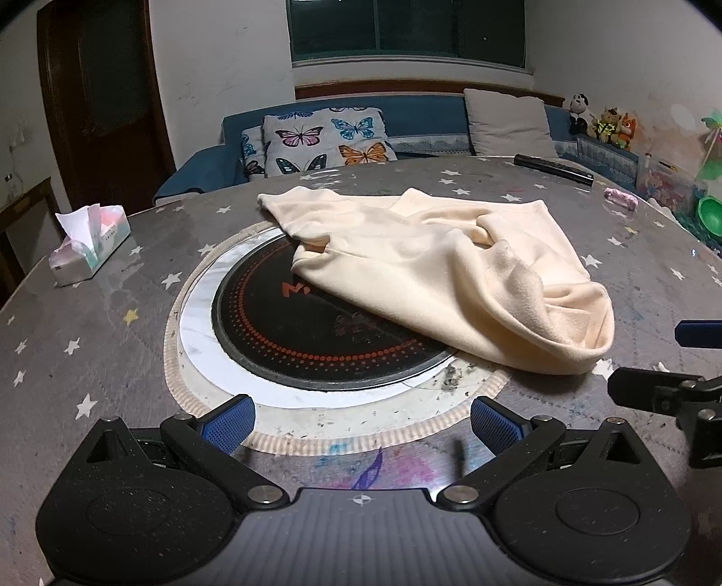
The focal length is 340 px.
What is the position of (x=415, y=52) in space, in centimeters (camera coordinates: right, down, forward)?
(40.9, -210.2, 202.5)

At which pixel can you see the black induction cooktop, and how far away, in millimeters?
(289, 334), 243 millimeters

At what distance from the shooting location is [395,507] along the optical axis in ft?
0.177

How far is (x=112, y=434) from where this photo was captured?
2.85 inches

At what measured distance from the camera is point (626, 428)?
2.90 inches

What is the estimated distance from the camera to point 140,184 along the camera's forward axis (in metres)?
1.718

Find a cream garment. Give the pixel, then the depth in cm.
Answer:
(433, 271), 24.8 cm

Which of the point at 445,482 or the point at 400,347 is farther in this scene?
the point at 400,347

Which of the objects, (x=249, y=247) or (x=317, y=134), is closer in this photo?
(x=249, y=247)

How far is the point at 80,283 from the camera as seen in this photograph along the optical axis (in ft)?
1.072

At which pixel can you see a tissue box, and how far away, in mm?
[88,246], 320 mm

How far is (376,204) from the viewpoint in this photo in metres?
0.384

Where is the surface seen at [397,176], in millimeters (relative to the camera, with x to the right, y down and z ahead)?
(53, -220, 490)

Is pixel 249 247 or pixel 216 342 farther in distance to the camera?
pixel 249 247

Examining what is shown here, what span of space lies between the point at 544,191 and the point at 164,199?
3.927 ft

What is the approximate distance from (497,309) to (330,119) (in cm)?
155.6

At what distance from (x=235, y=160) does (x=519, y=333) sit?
1729 millimetres

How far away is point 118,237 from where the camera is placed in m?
0.384

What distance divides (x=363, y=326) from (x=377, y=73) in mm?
2438

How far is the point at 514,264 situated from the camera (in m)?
0.199

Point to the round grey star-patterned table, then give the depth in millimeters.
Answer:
(90,325), 260 millimeters
